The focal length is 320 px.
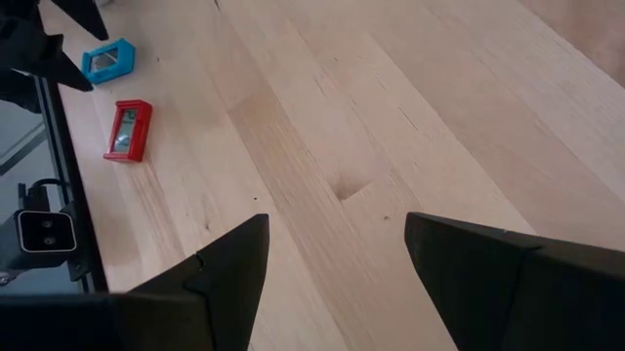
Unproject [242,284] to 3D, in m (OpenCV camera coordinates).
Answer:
(-0.017, 0.027, 0.078)

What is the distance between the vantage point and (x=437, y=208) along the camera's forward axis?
0.215 meters

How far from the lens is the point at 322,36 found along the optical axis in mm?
279

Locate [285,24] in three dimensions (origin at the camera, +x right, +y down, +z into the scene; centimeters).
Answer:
(-2.5, -14.0, 29.6)

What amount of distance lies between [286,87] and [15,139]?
2385 mm

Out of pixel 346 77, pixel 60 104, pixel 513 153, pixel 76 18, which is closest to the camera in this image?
pixel 513 153

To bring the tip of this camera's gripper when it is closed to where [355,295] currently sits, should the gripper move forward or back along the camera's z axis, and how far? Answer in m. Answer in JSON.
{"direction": "forward", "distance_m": 0.112}

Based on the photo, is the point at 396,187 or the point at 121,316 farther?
the point at 396,187

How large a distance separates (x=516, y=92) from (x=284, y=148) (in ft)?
0.569

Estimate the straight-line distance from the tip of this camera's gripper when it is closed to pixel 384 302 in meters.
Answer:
0.130

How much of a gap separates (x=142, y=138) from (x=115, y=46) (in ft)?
0.398

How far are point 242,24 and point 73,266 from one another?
291 millimetres

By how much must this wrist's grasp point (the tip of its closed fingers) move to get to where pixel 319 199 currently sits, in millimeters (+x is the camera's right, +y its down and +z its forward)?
(-5, 0, 137)

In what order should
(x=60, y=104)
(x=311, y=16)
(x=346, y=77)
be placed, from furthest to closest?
(x=60, y=104)
(x=311, y=16)
(x=346, y=77)

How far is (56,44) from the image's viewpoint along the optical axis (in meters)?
0.263

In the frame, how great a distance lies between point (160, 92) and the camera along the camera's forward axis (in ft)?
1.091

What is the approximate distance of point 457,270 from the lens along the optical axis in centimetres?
7.7

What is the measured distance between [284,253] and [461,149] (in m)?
0.149

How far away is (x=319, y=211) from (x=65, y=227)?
10.08 inches

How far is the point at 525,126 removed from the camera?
8.18 inches

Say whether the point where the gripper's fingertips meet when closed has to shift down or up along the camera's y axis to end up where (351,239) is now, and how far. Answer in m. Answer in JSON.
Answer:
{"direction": "down", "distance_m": 0.028}

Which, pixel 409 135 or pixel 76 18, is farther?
pixel 76 18

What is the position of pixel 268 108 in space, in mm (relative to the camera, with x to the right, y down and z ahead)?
(-39, -59, 282)

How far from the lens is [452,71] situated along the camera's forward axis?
23.3cm

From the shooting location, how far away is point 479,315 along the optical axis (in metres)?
0.069

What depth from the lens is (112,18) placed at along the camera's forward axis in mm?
391

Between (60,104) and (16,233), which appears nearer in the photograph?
(16,233)
